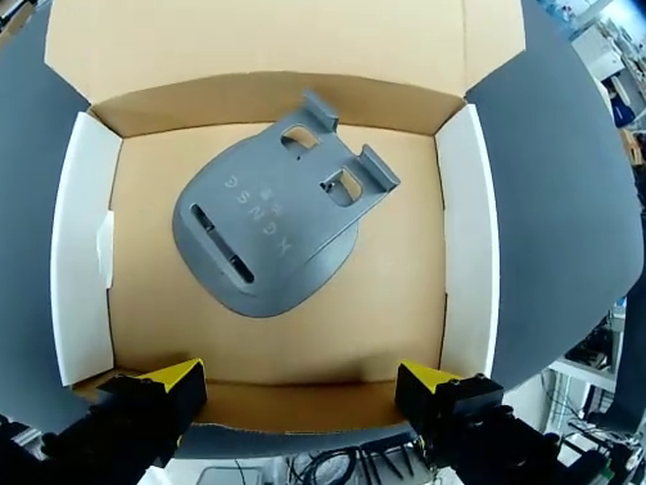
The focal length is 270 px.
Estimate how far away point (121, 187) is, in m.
0.122
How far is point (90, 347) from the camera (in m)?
0.103
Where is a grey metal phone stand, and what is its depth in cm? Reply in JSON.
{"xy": [270, 219], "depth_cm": 10.6}
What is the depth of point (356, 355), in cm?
12.4
